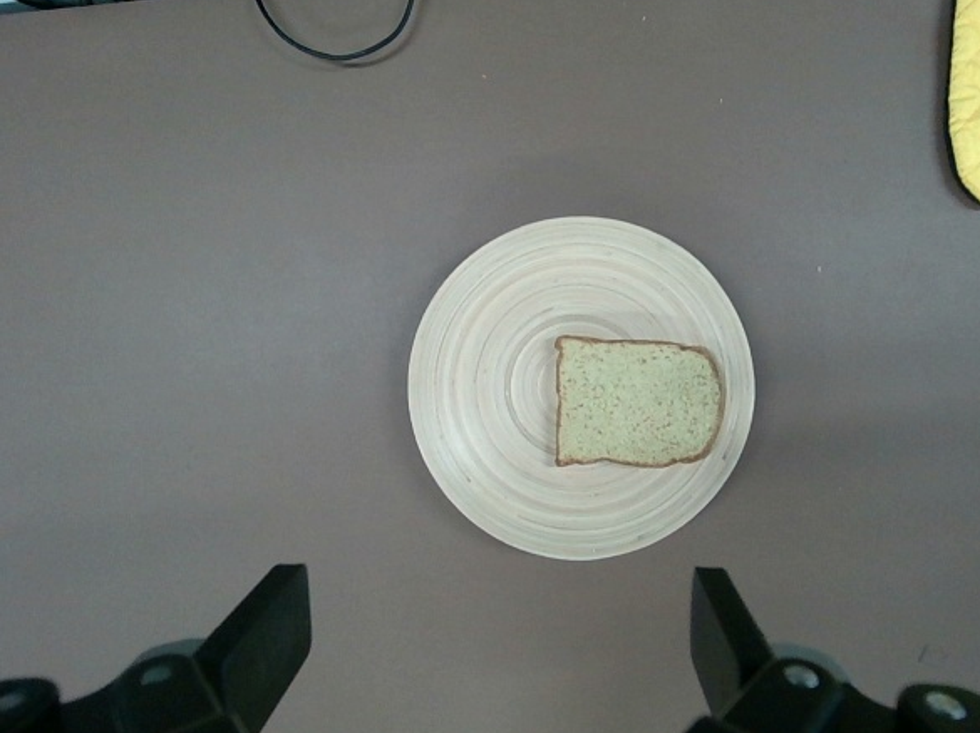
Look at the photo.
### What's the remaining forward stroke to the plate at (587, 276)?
42.8 centimeters.

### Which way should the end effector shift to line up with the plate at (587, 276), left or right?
Right.

